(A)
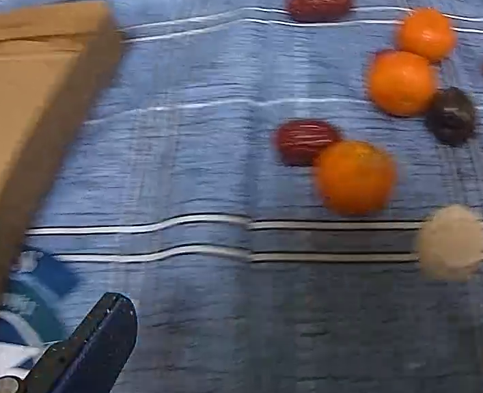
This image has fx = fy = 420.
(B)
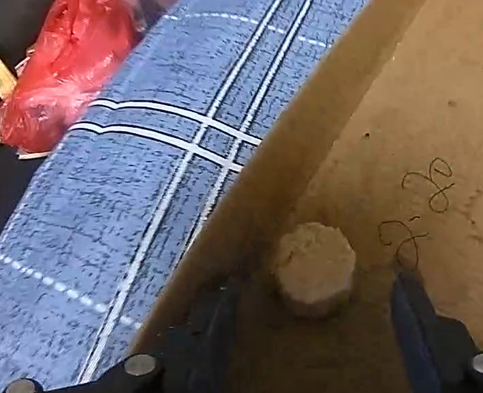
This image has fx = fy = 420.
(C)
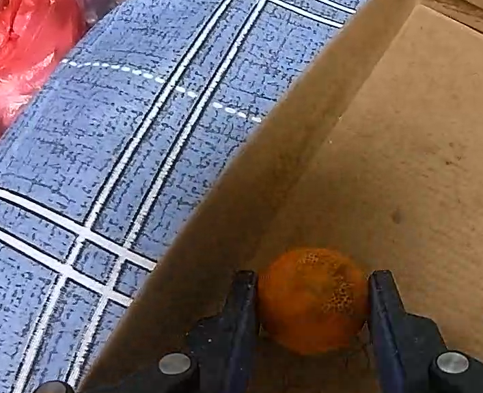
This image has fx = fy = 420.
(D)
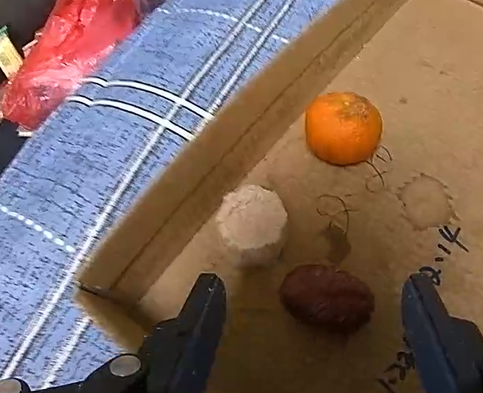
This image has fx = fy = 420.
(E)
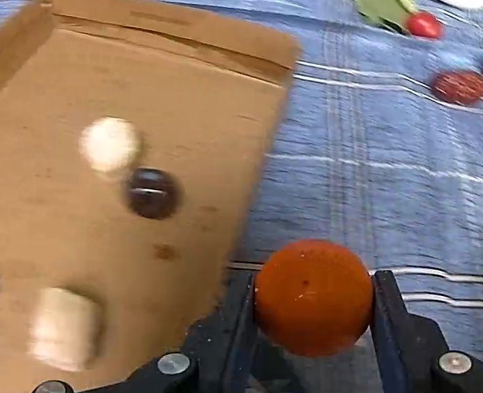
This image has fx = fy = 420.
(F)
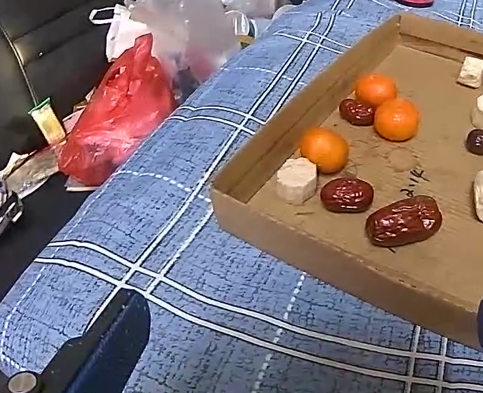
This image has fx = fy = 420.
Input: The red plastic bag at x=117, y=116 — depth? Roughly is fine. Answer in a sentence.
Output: The range from the camera to the red plastic bag at x=117, y=116 is 69 cm.
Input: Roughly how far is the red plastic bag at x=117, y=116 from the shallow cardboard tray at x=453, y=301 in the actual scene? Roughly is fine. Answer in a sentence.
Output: distance from the red plastic bag at x=117, y=116 to the shallow cardboard tray at x=453, y=301 is roughly 63 cm
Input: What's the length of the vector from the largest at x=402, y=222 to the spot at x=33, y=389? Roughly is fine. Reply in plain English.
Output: Straight-line distance, the largest at x=402, y=222 to the spot at x=33, y=389: 20 cm.
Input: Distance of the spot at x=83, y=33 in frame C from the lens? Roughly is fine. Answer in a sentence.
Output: The spot at x=83, y=33 in frame C lies at roughly 53 cm from the camera.
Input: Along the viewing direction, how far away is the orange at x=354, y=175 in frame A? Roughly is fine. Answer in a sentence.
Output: Measured from the camera, the orange at x=354, y=175 in frame A is 16 cm away.
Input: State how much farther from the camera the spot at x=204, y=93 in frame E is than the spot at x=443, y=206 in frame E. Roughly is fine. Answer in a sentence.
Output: Compared with the spot at x=443, y=206 in frame E, the spot at x=204, y=93 in frame E is farther from the lens by 4 cm.
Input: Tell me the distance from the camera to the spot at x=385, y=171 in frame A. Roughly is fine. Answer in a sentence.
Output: From where the picture was taken, the spot at x=385, y=171 in frame A is about 16 cm away.
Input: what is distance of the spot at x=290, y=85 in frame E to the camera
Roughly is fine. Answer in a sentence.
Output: The depth at the spot at x=290, y=85 in frame E is 25 cm.
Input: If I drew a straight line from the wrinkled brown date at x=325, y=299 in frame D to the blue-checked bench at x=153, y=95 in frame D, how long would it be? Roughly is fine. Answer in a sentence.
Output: The wrinkled brown date at x=325, y=299 in frame D and the blue-checked bench at x=153, y=95 in frame D are 13 cm apart.
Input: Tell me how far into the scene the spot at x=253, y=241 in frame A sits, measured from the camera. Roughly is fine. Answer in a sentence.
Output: Seen from the camera, the spot at x=253, y=241 in frame A lies at a depth of 18 cm.
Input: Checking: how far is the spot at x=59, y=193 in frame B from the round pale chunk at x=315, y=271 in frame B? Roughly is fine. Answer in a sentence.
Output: The vector from the spot at x=59, y=193 in frame B to the round pale chunk at x=315, y=271 in frame B has a length of 11 cm.
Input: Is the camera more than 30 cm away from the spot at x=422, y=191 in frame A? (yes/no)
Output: No.
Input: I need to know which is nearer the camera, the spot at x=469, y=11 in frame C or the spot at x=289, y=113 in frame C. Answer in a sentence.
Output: Of the two, the spot at x=469, y=11 in frame C and the spot at x=289, y=113 in frame C, the one nearest the camera is the spot at x=289, y=113 in frame C.
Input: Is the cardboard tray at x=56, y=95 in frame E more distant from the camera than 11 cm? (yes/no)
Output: Yes.
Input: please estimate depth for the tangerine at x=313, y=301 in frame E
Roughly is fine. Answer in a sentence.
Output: The tangerine at x=313, y=301 in frame E sits 10 cm from the camera.
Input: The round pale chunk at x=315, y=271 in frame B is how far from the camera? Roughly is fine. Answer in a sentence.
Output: The distance between the camera and the round pale chunk at x=315, y=271 in frame B comes out to 13 cm.
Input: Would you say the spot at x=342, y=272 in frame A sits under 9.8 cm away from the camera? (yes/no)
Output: No.
